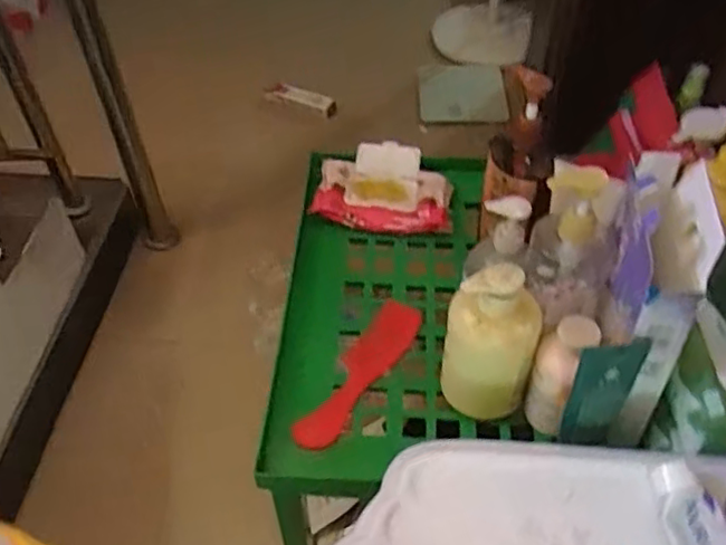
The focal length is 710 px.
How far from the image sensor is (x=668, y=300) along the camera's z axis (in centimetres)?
53.7

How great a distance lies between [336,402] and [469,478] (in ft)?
0.68

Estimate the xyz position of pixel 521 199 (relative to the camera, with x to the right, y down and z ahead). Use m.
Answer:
(0.161, -0.075, 0.722)

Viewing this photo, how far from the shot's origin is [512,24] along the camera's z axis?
225.2cm

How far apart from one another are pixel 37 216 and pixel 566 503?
1273mm

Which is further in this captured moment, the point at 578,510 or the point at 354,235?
the point at 354,235

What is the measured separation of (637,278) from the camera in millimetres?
610

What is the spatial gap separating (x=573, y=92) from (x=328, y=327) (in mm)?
1466

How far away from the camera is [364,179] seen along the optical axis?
3.109ft

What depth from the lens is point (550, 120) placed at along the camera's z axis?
2.12 metres

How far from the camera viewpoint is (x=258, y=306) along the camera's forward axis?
113.7 cm

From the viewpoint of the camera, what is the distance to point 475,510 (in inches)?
22.32

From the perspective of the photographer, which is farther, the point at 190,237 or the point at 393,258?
the point at 190,237

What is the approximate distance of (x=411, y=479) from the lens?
583 mm

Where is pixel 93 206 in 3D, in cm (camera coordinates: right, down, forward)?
(-68.8, -17.0, 180.7)

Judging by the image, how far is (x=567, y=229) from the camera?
2.126 feet

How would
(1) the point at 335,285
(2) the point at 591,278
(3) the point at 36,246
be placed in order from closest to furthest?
(2) the point at 591,278 < (1) the point at 335,285 < (3) the point at 36,246

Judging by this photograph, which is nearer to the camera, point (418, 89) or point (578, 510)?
point (578, 510)

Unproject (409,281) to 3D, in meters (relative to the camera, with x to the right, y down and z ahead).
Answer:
(0.059, 0.012, 0.900)

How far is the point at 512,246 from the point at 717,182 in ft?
0.66

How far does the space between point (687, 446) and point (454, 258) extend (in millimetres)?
374

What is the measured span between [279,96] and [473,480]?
1.72 metres

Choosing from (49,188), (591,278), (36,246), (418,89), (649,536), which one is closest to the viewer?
(649,536)
